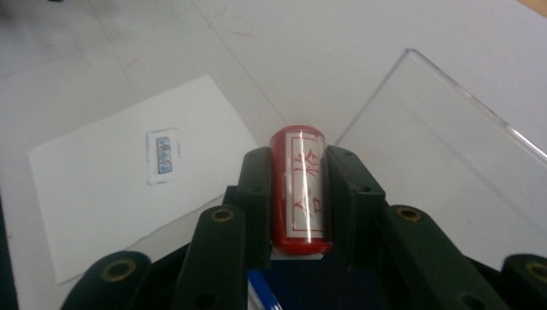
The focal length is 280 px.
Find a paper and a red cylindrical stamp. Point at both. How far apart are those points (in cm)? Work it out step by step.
Paper: pixel (111, 198), depth ≈ 18.7 cm
Red cylindrical stamp: pixel (297, 144), depth ≈ 10.0 cm
Difference in the image plane ≈ 12.1 cm
Depth difference = 18.7 − 10.0 = 8.7 cm
Distance = √(difference in the image plane² + depth difference²) = √(12.1² + 8.7²) = 14.9 cm
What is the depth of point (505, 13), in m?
0.294
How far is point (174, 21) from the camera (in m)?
0.278
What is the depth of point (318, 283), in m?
0.152
